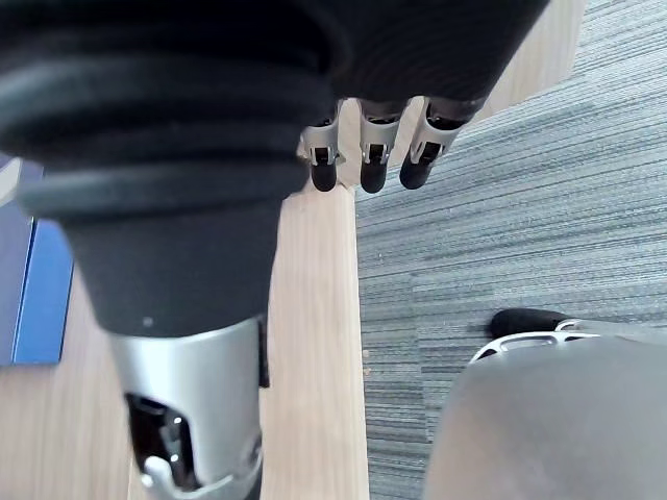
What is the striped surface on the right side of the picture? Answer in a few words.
A carpeted floor

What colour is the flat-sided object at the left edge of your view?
The object at the left edge is blue.

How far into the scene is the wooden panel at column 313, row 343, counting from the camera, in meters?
0.663m.

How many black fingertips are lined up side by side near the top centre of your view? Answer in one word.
Three

